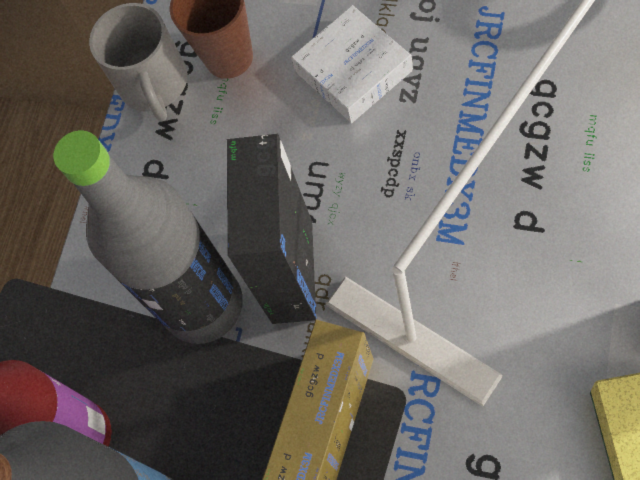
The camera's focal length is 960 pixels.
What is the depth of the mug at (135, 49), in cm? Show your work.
True size ≈ 10.3 cm
Edge pixels: (110, 10), (170, 103)
Apparent size = √((170 - 110)² + (103 - 10)²) = 111 px
Depth = focal length × true size / apparent size = 960 × 10.3 / 111 = 89.1 cm
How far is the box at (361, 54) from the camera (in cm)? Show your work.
True size ≈ 8.5 cm
Edge pixels: (318, 92), (386, 34)
Apparent size = √((386 - 318)² + (92 - 34)²) = 89 px
Depth = focal length × true size / apparent size = 960 × 8.5 / 89 = 91.7 cm
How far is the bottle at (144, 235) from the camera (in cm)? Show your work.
True size ≈ 7.3 cm
Edge pixels: (109, 271), (181, 199)
Apparent size = √((181 - 109)² + (271 - 199)²) = 102 px
Depth = focal length × true size / apparent size = 960 × 7.3 / 102 = 68.7 cm
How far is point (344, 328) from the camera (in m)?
0.756
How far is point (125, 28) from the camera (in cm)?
93.8
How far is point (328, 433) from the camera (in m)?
0.727
